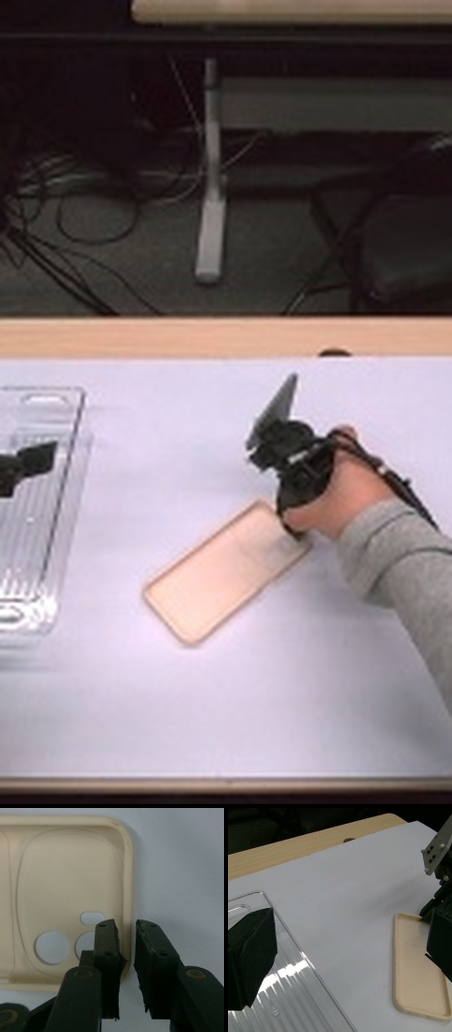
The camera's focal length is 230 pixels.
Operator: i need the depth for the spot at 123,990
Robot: The depth is 12.0 cm.
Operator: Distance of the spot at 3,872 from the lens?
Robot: It's about 11.2 cm away.
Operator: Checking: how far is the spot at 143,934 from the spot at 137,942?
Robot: I get 0.5 cm.
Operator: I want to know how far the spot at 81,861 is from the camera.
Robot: Roughly 11.1 cm.
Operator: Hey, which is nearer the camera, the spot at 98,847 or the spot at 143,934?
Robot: I'd say the spot at 143,934.
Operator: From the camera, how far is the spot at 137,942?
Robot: Around 8.8 cm.
